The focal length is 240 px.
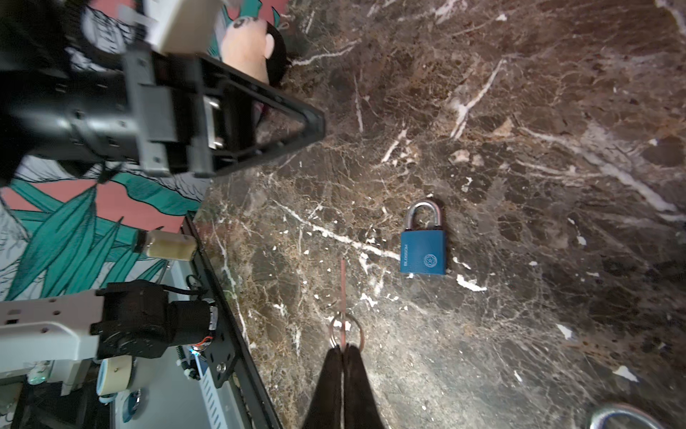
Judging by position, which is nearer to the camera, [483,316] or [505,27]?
[483,316]

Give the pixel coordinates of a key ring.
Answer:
[345,330]

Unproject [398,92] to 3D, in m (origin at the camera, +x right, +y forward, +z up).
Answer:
(0.066, 0.269, 0.136)

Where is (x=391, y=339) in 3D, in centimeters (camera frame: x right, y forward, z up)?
(4.7, 21.8, -9.9)

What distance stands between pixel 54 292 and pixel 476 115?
841mm

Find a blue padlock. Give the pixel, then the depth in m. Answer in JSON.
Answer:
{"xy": [423, 245], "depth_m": 0.203}

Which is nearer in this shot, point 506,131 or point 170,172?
point 170,172

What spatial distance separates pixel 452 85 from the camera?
23.1 cm

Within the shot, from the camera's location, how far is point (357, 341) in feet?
0.785

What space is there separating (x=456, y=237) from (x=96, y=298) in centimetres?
42.1

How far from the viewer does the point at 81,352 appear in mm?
275

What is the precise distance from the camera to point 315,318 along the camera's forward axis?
0.278 meters

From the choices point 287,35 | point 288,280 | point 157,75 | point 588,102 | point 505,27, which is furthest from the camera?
point 287,35

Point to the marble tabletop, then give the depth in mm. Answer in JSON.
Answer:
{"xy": [557, 148], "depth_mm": 171}

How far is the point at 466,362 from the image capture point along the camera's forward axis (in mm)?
179

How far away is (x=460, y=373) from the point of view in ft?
0.591

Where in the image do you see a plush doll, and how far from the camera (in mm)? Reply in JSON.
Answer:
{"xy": [252, 41], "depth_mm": 384}

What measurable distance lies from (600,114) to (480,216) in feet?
0.308

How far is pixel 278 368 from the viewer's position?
11.83 inches

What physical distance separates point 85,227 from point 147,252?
17.2 cm

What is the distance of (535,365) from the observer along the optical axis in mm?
155
